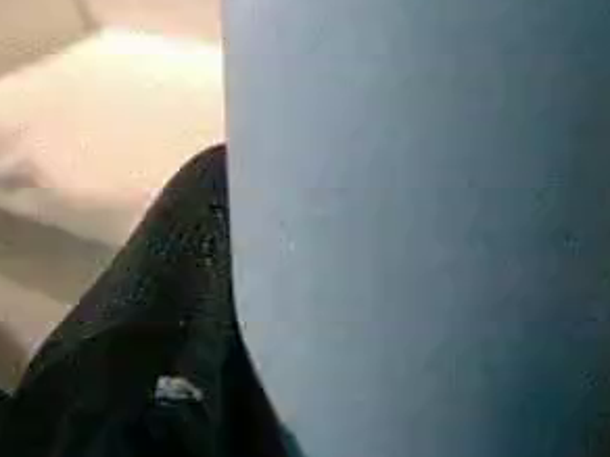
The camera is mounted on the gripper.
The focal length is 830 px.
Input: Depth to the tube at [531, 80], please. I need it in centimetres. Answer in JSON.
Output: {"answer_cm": 4.6}
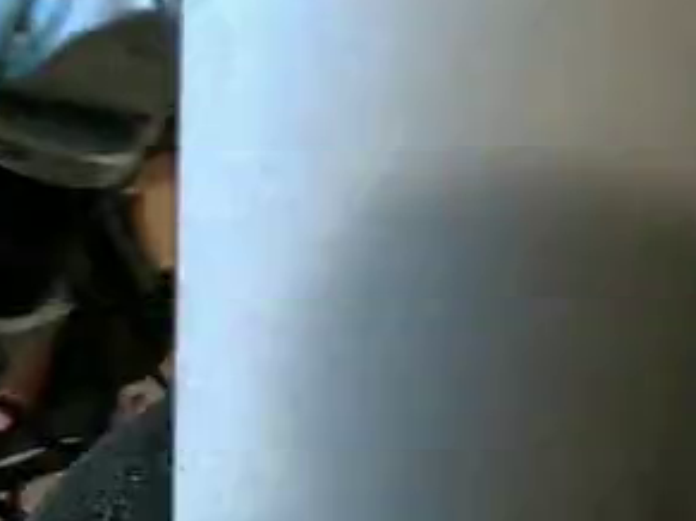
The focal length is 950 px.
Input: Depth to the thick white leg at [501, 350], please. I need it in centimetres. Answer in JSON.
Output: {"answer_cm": 5.4}
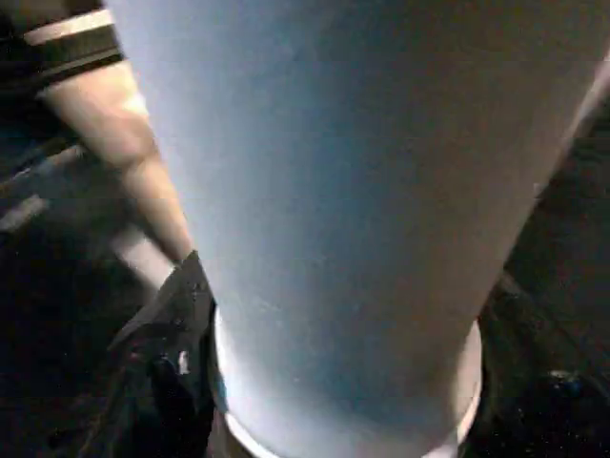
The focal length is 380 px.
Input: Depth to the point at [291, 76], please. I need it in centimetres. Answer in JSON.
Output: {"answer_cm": 3.7}
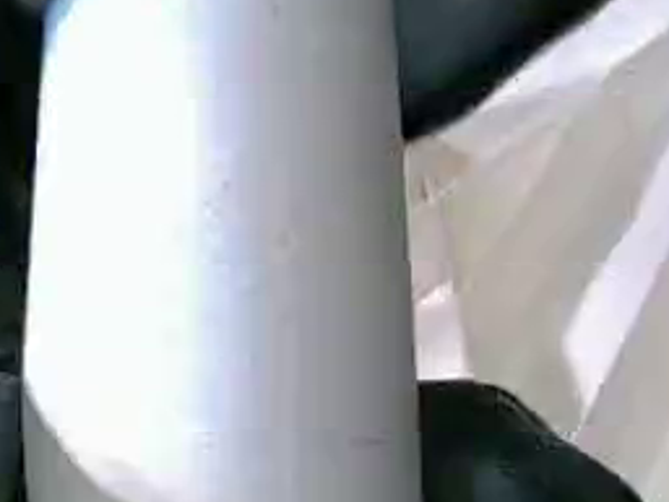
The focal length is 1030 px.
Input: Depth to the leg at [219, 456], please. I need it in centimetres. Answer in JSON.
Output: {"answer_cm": 8.2}
